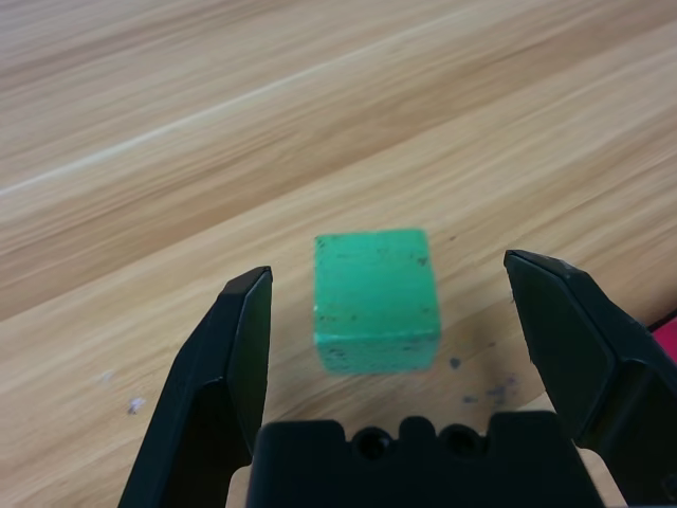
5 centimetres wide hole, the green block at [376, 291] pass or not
Yes.

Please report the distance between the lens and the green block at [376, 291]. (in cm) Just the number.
14

